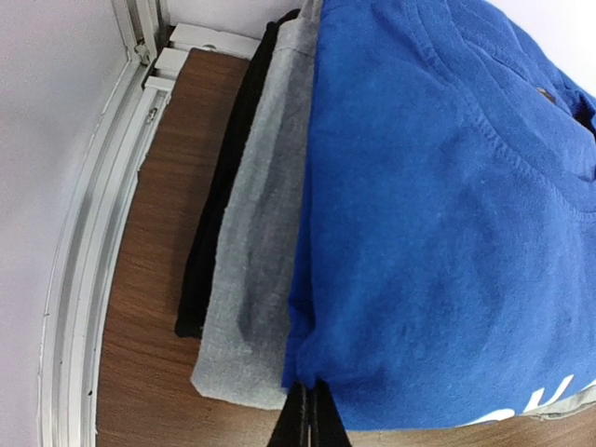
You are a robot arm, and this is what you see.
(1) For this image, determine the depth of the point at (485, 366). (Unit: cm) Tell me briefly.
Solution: Looks like 9.1cm.
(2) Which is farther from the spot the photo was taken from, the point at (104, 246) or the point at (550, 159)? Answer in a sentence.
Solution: The point at (104, 246), it's more distant.
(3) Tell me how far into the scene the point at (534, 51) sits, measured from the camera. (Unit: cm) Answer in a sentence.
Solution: It's 14.0cm away.
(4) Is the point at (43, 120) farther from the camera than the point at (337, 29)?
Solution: yep
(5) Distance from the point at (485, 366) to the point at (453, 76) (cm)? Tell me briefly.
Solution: About 11.1cm, straight-line.
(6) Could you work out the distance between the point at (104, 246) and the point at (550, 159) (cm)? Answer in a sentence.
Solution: I get 24.8cm.
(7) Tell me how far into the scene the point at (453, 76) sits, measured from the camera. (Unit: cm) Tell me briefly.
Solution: Close to 10.7cm.
